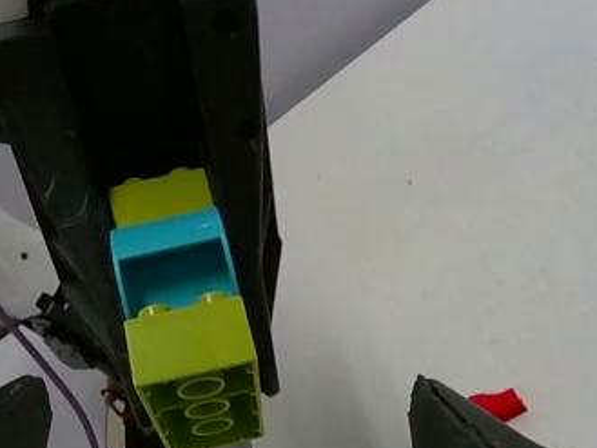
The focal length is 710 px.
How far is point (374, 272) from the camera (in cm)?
58.7
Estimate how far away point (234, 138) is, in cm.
21.9
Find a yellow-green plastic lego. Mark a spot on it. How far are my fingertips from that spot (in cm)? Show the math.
Where the fingertips would meet: at (229, 391), depth: about 14.9 cm
Yellow-green plastic lego: at (180, 193), depth: about 22.5 cm
Forward = object depth - fingertip depth = 22.5 - 14.9 = 7.6 cm
Right of the fingertips: about -1.9 cm
Down from the fingertips: about -5.4 cm
Distance = sqrt(forward^2 + right^2 + down^2) = sqrt(7.6^2 + (-1.9)^2 + (-5.4)^2) = 9.5 cm
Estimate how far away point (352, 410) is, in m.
0.518
